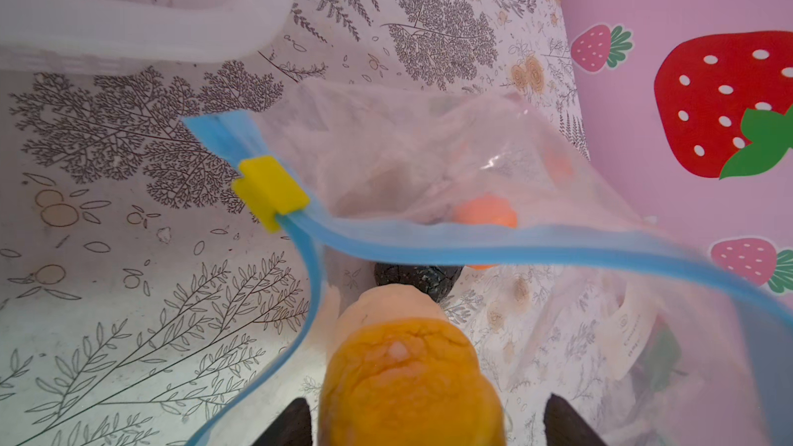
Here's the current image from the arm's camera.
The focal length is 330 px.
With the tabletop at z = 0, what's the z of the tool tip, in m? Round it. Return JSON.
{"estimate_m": 0.14}
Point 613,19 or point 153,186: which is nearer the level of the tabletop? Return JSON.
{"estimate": "point 153,186"}
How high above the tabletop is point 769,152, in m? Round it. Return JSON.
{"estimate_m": 0.19}
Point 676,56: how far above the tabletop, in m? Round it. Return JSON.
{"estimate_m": 0.11}
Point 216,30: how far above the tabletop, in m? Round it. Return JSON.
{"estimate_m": 0.10}
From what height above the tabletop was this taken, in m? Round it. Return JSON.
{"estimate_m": 0.22}
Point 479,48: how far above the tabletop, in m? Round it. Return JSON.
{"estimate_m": 0.00}
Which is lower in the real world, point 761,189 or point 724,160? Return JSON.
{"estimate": "point 724,160"}
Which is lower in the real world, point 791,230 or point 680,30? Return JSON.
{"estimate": "point 680,30"}
